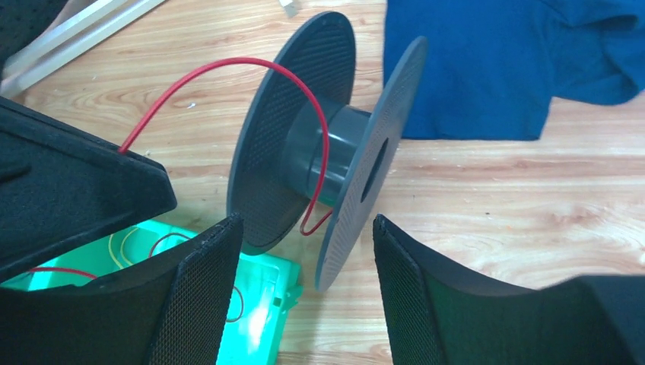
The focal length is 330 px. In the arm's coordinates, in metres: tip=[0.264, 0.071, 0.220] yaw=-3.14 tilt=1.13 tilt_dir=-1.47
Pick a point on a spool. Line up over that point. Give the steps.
Spool: at (278, 150)
Spot straight below the gripper: (351, 246)
Error right in the picture: about -0.034 m
Error up in the picture: about 0.057 m
Picture right, in the arm's axes = (cos(yaw), sin(yaw)) = (cos(-3.14), sin(-3.14)) = (-1.000, -0.002)
Picture up, in the arm's axes = (-sin(yaw), cos(yaw)) = (0.002, -1.000)
Move = error right * picture right + error up * picture up = -0.034 * (-1.000, -0.002) + 0.057 * (0.002, -1.000) = (0.034, -0.057) m
New position = tip + move = (0.264, 0.071) + (0.034, -0.057) = (0.298, 0.014) m
Distance to move = sqrt(0.034^2 + (-0.057)^2) = 0.066 m
Already lined up (within 0.02 m)? 0.066 >= 0.02, so no
